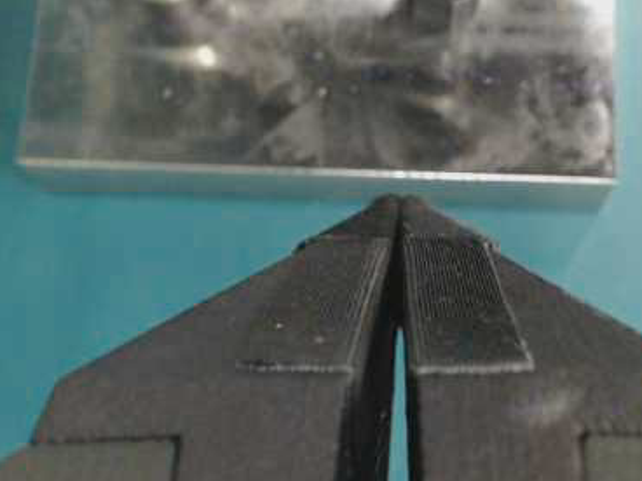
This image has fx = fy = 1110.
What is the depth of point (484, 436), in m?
0.08
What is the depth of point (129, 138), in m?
0.28
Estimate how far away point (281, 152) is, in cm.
27.4
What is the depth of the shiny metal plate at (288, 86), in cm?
28.7
